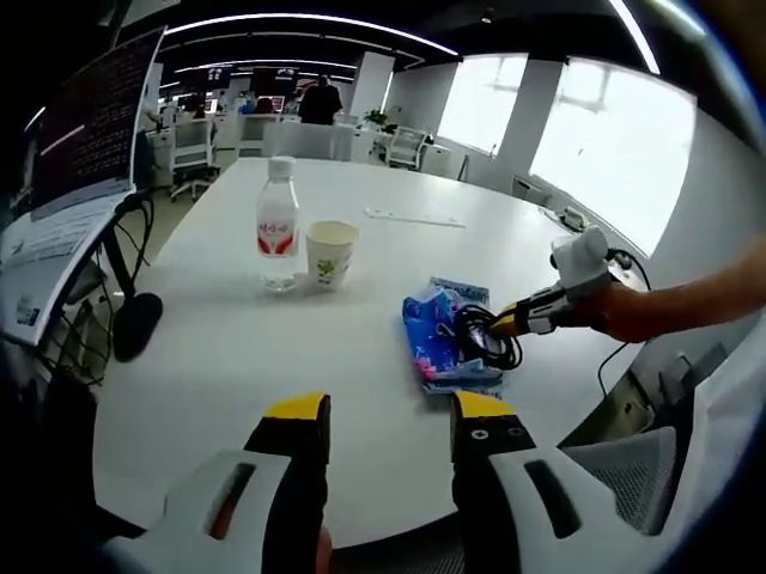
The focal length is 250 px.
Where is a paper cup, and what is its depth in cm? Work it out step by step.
Position in the image: (328, 268)
Edge pixels: (316, 284), (336, 221)
Apparent size = sqrt((336 - 316)**2 + (284 - 221)**2) = 66 px
Physical size ~ 9.2 cm
Distance = focal length * physical size / apparent size = 250 * 9.2 / 66 = 34.8 cm
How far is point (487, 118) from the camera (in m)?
2.95
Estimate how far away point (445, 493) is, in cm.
16.7
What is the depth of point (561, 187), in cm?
214.6
